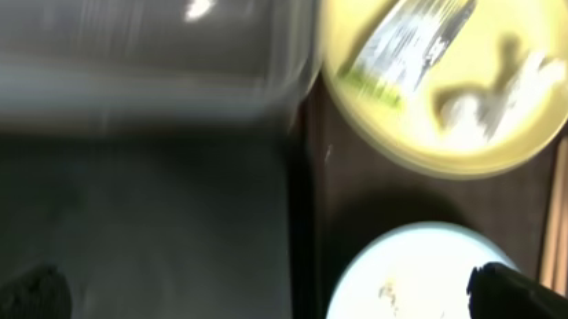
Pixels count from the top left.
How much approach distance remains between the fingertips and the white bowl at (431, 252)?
The white bowl at (431, 252) is 0.150 m ahead.

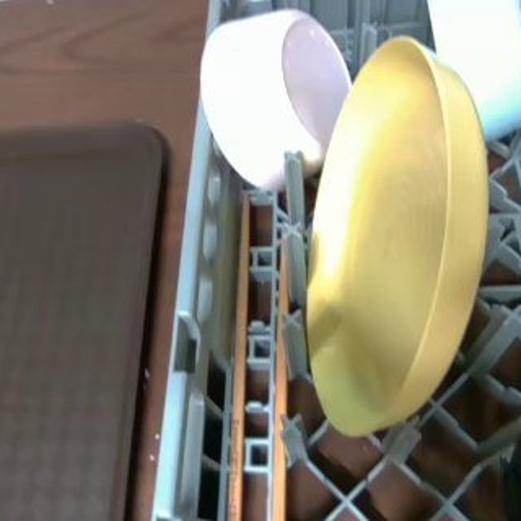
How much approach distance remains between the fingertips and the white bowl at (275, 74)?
The white bowl at (275, 74) is 0.262 m ahead.

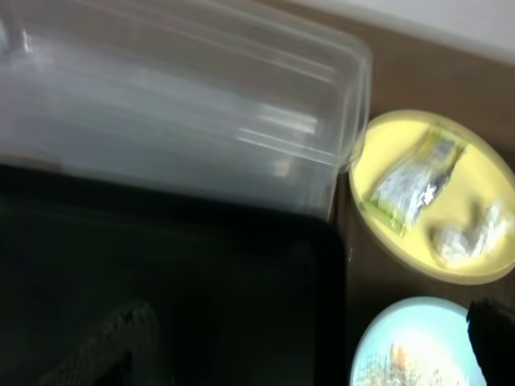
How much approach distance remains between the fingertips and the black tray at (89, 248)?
The black tray at (89, 248) is 0.130 m ahead.

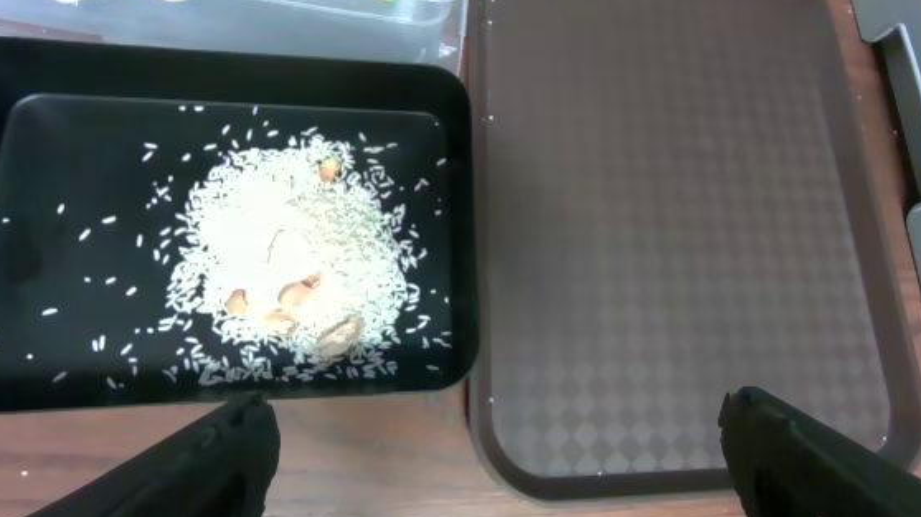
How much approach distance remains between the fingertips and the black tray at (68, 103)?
The black tray at (68, 103) is 0.237 m ahead.

